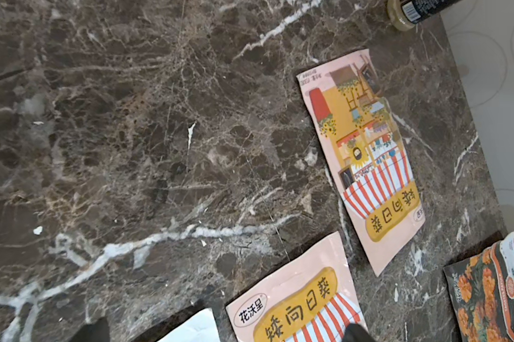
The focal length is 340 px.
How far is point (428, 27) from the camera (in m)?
0.417
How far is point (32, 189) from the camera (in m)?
0.172
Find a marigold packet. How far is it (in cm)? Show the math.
Location: (361, 141)
Edges: (330, 61), (400, 248)
Size in the image = √((400 - 330)² + (248 - 61)²) = 200 px
True size ≈ 17.3 cm
Depth = focal length × true size / size in the image = 340 × 17.3 / 200 = 29.4 cm
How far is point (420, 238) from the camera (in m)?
0.342
